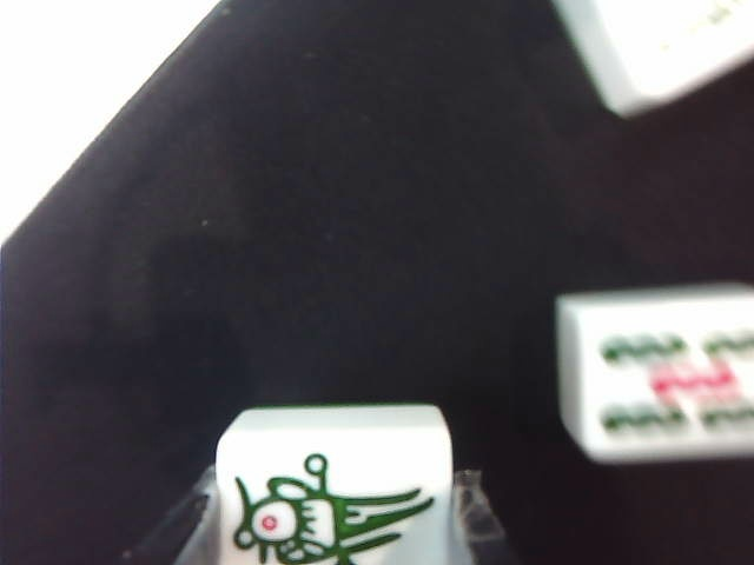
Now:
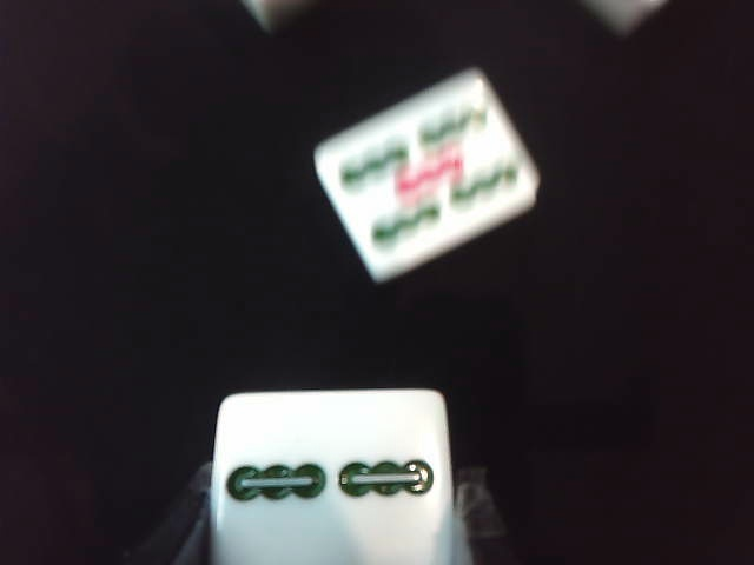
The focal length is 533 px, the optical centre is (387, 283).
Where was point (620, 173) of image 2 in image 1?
out of view
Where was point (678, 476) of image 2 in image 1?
out of view
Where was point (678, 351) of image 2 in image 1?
out of view
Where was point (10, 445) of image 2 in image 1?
[132, 431]
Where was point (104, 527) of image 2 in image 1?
hidden
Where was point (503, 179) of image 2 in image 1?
out of view
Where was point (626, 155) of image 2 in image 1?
out of view
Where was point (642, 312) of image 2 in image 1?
out of view
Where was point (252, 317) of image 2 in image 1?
hidden
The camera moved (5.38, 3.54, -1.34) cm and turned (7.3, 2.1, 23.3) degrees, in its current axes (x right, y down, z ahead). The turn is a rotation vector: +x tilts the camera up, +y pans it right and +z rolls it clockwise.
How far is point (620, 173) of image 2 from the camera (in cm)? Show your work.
In image 1: out of view, so can't triangulate
Estimated depth: about 14.8 cm
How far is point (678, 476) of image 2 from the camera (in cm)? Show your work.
In image 1: out of view, so can't triangulate
Estimated depth: about 14.7 cm
